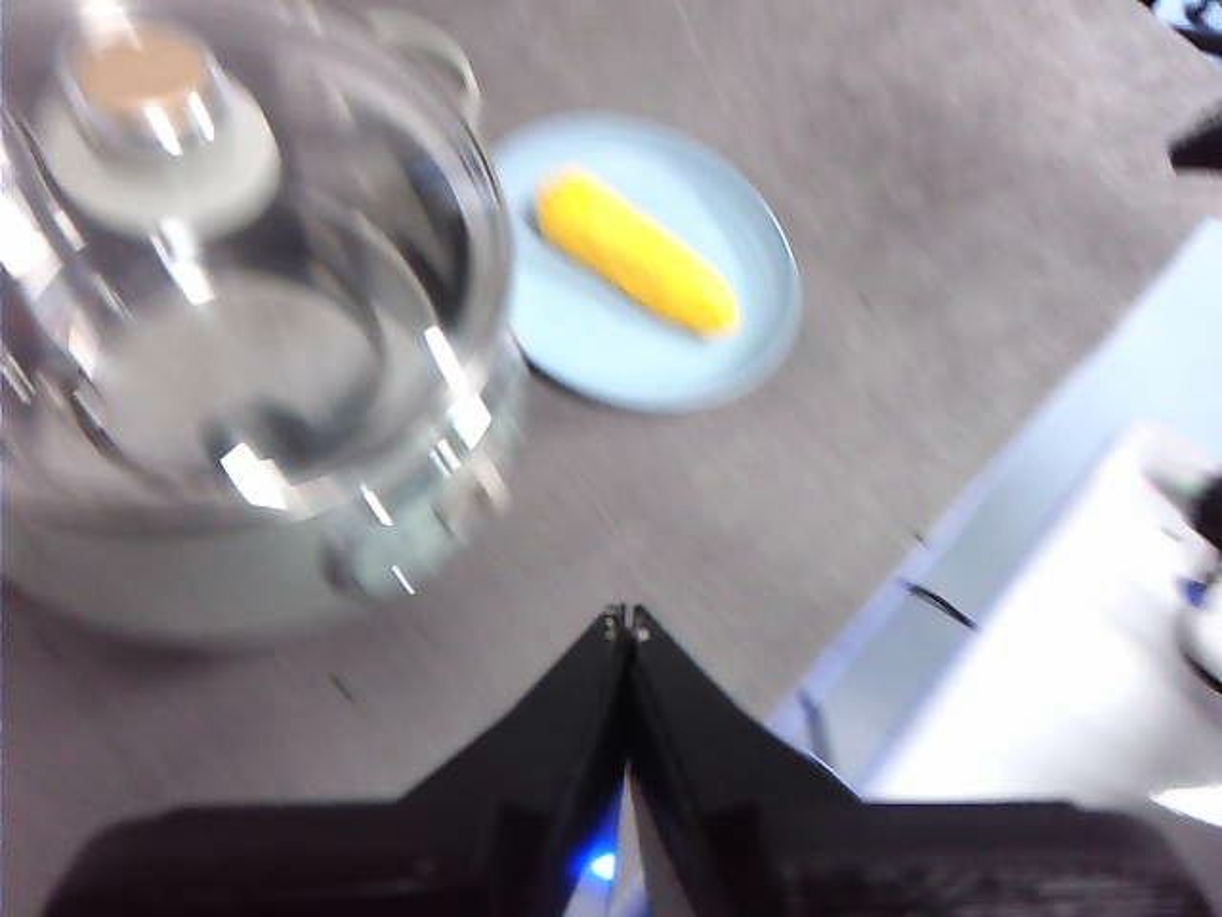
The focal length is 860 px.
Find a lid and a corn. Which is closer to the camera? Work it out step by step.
Lid: at (291, 335), depth ≈ 42.0 cm
Corn: at (583, 214), depth ≈ 49.9 cm
Comparison: 42.0 < 49.9
Closer to the camera: lid
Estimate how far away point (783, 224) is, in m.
0.580
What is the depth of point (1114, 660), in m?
0.507
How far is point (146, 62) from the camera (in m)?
0.274
